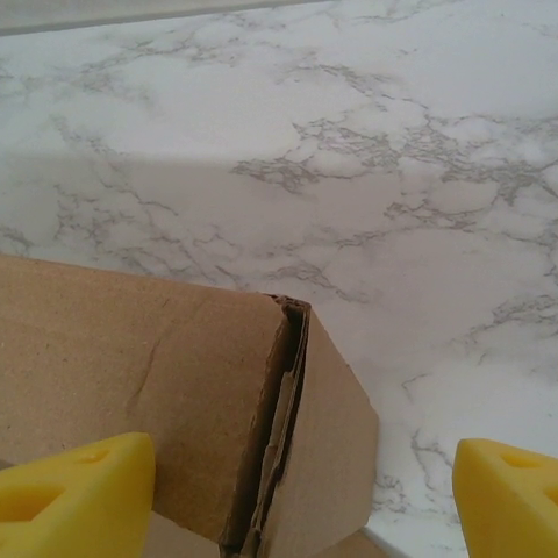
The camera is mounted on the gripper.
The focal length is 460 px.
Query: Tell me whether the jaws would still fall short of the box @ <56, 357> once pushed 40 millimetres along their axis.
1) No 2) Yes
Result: 1
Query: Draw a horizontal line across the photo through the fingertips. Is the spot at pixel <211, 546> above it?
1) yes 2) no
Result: 2
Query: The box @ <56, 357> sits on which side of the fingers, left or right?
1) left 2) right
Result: 1
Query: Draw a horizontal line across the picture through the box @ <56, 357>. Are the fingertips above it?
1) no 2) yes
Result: 1
